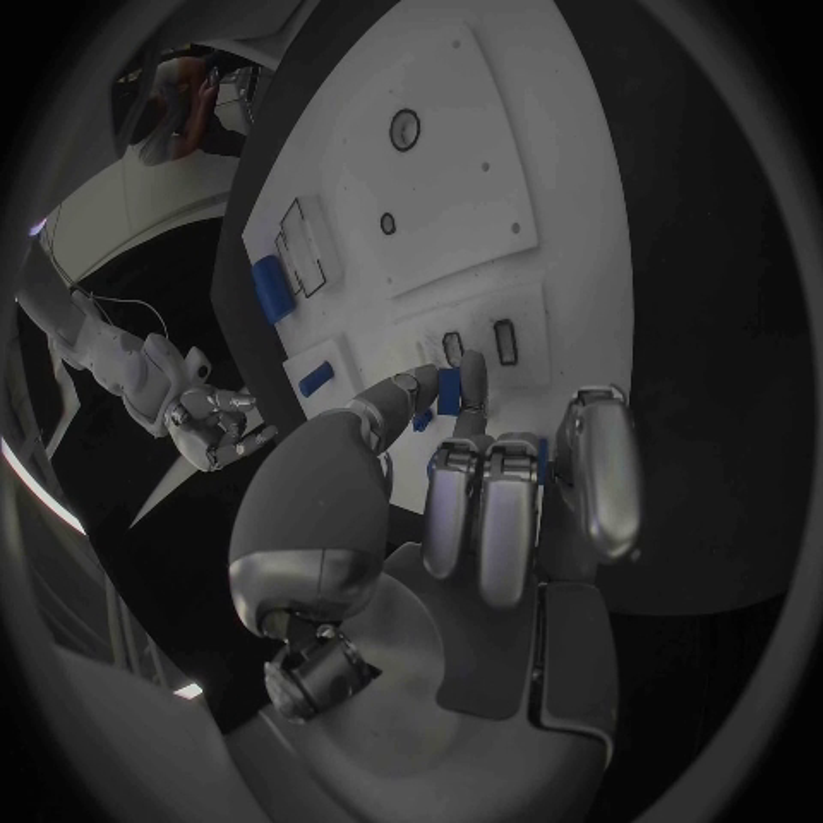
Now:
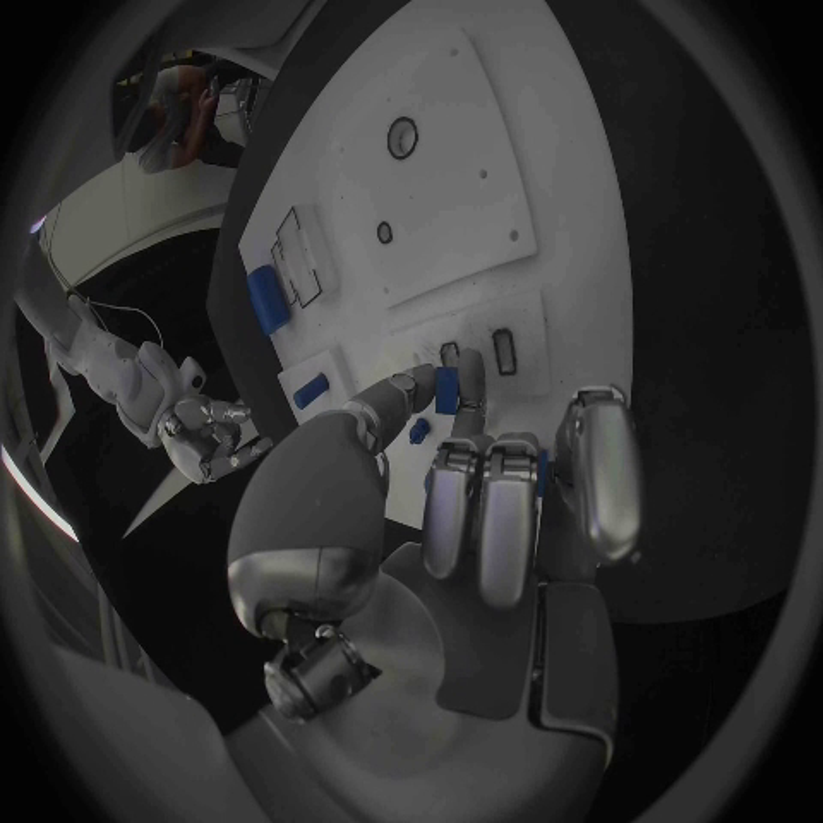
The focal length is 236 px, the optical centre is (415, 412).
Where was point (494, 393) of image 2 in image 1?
[496, 383]
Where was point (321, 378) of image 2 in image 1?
[326, 366]
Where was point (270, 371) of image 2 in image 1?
[275, 359]
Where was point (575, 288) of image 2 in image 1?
[576, 282]
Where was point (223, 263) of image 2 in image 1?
[227, 253]
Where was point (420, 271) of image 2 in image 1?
[423, 262]
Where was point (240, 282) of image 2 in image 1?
[245, 272]
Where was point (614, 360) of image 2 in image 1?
[614, 354]
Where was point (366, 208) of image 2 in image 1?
[369, 199]
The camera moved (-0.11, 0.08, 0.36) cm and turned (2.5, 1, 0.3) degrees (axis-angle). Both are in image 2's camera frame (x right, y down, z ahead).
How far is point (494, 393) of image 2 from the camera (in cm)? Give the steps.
Match in image 1: (496, 383)
Lens distortion: small
Corrected for the turn = (496, 383) rotated by (-2.5, -1, -0.3) degrees = (491, 393)
Disparity in x = 491 - 494 = -3 px, too small to triangulate
Depth by eye: about 15.1 cm
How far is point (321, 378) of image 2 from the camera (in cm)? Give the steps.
Match in image 1: (326, 366)
Lens distortion: small
Corrected for the turn = (326, 366) rotated by (-2.5, -1, -0.3) degrees = (322, 377)
Disparity in x = 322 - 321 = 1 px, too small to triangulate
Depth by eye: about 23.8 cm
